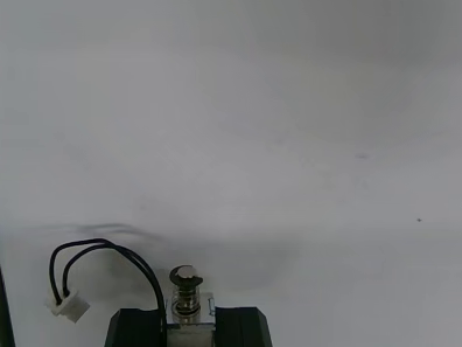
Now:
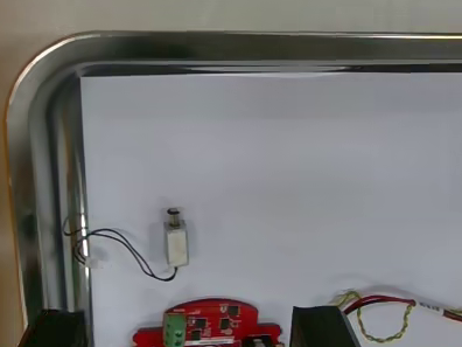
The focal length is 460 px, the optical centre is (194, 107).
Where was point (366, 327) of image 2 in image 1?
out of view
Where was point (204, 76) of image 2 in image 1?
out of view
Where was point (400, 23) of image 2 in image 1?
out of view
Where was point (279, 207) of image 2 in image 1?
[422, 256]
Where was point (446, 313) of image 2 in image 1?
out of view
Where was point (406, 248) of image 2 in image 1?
out of view
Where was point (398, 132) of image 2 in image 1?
out of view
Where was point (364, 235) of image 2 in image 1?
out of view
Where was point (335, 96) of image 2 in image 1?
out of view
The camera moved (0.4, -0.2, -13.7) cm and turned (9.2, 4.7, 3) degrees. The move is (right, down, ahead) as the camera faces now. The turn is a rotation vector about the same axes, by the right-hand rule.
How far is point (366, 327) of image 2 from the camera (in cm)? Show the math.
Match in image 1: out of view, so can't triangulate
Estimated depth: about 28.0 cm
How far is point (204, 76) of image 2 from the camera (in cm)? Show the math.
Match in image 1: out of view, so can't triangulate
Estimated depth: about 21.9 cm
